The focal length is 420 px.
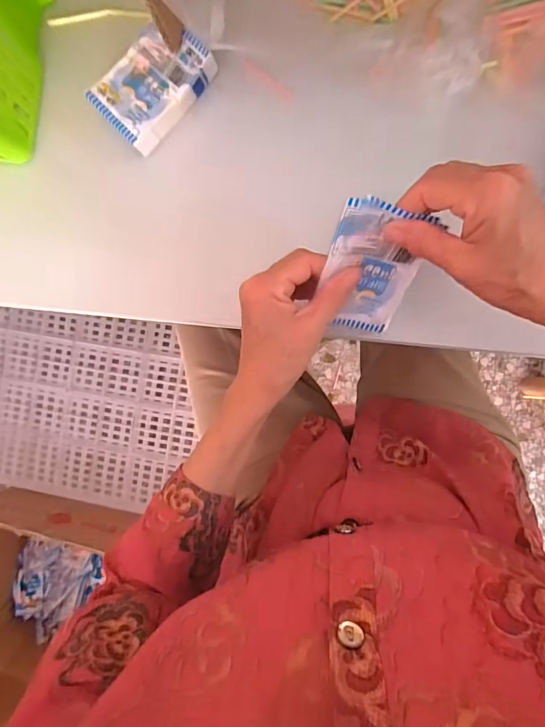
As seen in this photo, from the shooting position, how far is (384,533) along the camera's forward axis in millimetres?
292

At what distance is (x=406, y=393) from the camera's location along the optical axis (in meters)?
0.51

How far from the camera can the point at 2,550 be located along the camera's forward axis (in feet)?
2.98

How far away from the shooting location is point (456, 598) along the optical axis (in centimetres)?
23.2

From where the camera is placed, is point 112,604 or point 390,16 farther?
point 390,16

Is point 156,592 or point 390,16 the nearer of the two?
point 156,592

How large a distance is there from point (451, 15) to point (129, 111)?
0.28m

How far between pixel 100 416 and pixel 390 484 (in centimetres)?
59.2

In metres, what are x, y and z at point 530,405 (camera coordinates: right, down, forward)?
(0.613, 0.100, 0.987)

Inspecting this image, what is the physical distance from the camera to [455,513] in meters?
0.35

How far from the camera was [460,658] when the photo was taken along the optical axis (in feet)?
0.68

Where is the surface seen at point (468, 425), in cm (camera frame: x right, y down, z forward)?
(21.6, 6.9, 45.8)

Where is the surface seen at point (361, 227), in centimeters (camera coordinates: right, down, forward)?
(6.0, -9.1, 28.1)

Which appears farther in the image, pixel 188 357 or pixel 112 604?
pixel 188 357

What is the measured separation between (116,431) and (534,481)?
953 mm

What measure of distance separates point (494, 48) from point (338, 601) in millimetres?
444

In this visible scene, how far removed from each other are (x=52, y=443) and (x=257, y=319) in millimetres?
670

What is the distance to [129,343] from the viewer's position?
2.566 feet

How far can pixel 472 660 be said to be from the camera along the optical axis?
0.672ft

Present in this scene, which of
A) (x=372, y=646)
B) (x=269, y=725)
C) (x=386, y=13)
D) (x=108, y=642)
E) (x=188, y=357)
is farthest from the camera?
(x=188, y=357)

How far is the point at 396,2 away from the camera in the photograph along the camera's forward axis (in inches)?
14.43

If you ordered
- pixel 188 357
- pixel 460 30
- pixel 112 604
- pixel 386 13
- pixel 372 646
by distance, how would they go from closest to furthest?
pixel 372 646
pixel 112 604
pixel 460 30
pixel 386 13
pixel 188 357

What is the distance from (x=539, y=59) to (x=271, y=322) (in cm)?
32.0
